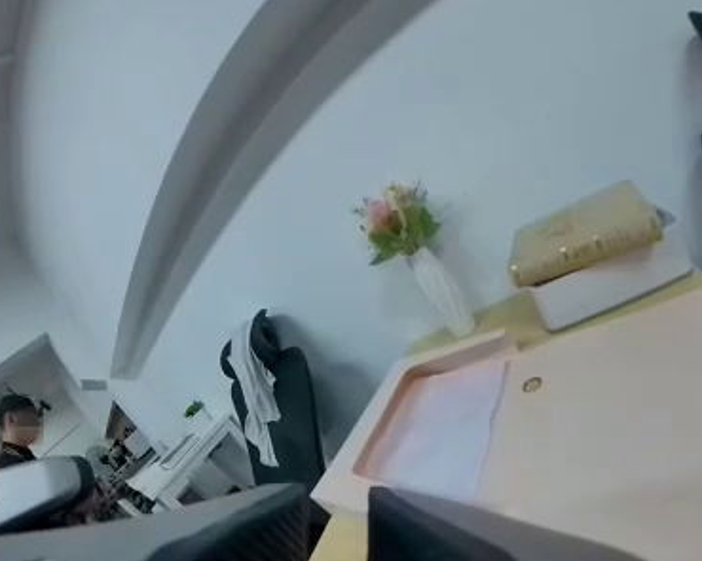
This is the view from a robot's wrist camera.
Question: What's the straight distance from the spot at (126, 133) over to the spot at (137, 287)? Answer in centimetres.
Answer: Roughly 68.1 centimetres.

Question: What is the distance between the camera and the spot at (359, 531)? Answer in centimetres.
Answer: Roughly 29.8 centimetres.

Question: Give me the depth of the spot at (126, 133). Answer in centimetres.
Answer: Roughly 69.4 centimetres.

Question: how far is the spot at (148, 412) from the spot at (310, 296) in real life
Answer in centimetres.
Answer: Roughly 220.1 centimetres.

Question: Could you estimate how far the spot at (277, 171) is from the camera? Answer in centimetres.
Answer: Roughly 75.4 centimetres.

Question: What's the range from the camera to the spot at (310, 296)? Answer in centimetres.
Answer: Roughly 87.2 centimetres.

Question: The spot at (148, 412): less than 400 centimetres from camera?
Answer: Yes.

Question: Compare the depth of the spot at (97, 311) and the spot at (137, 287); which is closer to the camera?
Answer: The spot at (137, 287).

